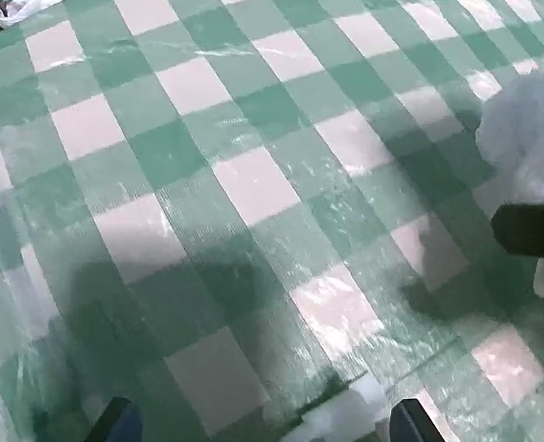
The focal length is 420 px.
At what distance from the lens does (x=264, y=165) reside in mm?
201

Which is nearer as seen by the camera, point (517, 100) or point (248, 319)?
point (517, 100)

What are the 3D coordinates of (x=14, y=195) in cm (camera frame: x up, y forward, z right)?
(1.6, 16.7, -11.8)

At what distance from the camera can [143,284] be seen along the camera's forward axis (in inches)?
6.49

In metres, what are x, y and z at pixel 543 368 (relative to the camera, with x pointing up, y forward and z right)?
(-0.067, 0.167, 0.137)

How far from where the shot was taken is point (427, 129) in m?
0.226

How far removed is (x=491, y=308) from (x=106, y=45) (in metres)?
0.251

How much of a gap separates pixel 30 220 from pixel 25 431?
0.302 ft

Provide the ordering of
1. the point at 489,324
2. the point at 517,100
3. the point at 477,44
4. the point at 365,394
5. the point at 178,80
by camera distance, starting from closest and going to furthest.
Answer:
the point at 517,100 → the point at 365,394 → the point at 489,324 → the point at 178,80 → the point at 477,44

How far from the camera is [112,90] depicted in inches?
8.06

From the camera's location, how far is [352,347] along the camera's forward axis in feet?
0.558

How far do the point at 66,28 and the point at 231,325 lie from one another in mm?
202

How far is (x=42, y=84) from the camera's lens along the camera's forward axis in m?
0.198

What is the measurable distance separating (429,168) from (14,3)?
39.6 cm

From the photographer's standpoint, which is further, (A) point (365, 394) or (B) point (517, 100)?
(A) point (365, 394)

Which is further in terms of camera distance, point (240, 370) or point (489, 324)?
point (489, 324)

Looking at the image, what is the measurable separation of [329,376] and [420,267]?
6.9cm

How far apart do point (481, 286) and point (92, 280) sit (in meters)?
0.181

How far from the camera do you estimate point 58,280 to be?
0.507 ft

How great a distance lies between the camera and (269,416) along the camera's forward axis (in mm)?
151

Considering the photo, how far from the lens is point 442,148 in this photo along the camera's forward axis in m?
0.222

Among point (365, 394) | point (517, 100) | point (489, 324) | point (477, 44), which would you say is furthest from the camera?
point (477, 44)

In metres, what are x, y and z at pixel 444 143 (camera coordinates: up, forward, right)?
(0.047, 0.224, 0.098)
